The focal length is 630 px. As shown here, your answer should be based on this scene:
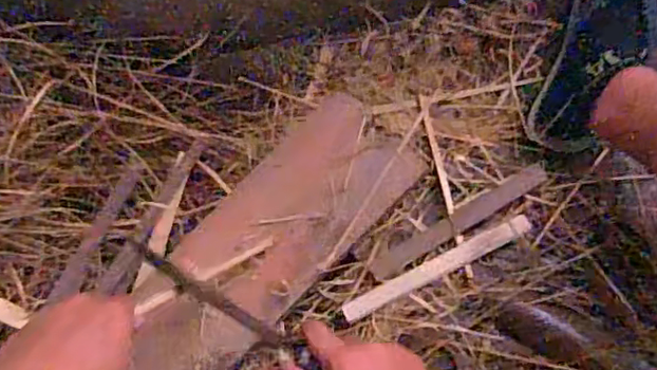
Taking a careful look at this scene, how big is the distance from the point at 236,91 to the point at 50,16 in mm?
210

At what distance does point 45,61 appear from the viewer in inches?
25.55

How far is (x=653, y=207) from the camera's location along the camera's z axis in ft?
2.197

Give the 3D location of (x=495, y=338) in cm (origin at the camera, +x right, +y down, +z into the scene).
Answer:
(17.3, 15.9, 65.4)

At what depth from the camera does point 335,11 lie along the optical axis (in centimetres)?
76.4

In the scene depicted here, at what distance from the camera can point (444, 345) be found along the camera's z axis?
0.650m

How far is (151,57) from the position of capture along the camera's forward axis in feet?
2.340

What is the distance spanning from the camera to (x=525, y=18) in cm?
74.2

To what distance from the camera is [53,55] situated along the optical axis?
2.139ft

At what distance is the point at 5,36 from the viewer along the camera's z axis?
2.054 ft

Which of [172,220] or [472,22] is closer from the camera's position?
[172,220]

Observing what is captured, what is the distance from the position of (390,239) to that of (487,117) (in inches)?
7.38

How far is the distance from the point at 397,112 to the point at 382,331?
0.250 m

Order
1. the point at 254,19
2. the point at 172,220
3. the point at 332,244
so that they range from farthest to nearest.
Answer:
the point at 254,19, the point at 172,220, the point at 332,244

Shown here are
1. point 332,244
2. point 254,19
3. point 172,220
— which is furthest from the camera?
point 254,19

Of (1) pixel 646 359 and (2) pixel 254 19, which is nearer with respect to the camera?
(1) pixel 646 359

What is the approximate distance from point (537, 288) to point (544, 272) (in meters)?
0.019

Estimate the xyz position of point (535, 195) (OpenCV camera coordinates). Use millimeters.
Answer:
(223, 11, 683)

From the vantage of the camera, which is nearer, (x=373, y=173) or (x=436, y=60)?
(x=373, y=173)

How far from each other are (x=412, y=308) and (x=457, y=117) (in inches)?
8.99

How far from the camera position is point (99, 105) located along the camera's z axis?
26.59 inches

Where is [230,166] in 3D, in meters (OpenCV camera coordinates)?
(-0.111, -0.021, 0.717)

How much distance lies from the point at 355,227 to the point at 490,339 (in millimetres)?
187
